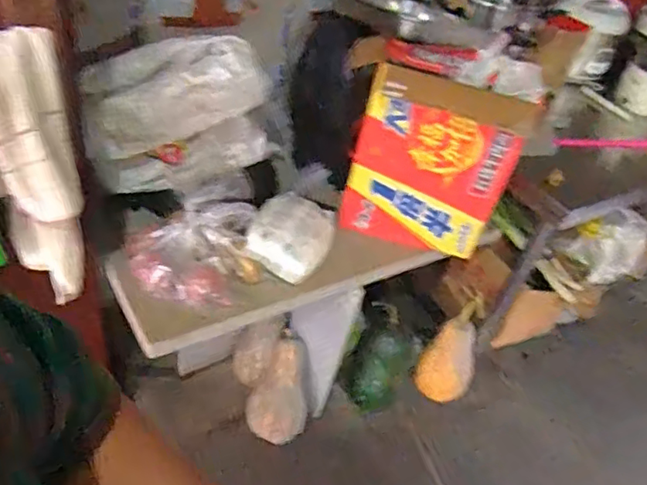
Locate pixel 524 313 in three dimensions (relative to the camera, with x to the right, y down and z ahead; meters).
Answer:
(0.557, 0.196, 1.630)

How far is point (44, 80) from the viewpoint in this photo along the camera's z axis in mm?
770

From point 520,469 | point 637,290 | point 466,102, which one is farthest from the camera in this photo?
point 637,290

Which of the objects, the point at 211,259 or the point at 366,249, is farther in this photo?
the point at 366,249

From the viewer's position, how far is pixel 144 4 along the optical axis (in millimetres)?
1230

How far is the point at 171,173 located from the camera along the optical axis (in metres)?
1.218

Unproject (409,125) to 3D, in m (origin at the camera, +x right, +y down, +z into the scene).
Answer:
(0.174, -0.238, 1.189)

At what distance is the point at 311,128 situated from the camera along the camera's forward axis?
1.476m

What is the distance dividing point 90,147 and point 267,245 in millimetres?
388

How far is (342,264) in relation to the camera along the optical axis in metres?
1.345

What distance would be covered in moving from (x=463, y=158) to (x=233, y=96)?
19.73 inches

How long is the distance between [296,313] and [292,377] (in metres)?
0.168

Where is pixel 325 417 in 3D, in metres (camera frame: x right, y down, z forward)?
(0.006, 0.483, 1.611)

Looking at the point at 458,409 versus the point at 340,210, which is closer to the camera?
the point at 340,210

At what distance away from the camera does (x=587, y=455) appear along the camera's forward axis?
1.708 metres

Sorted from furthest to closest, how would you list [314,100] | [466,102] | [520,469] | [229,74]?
[520,469]
[314,100]
[466,102]
[229,74]

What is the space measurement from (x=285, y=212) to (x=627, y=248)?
1134 mm

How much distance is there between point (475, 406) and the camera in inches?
67.80

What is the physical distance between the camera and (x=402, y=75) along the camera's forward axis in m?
1.115

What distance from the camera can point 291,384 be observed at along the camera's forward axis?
1538mm

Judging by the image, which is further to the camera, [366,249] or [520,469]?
[520,469]

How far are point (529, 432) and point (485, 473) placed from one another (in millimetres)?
184

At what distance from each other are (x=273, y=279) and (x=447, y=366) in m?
0.747
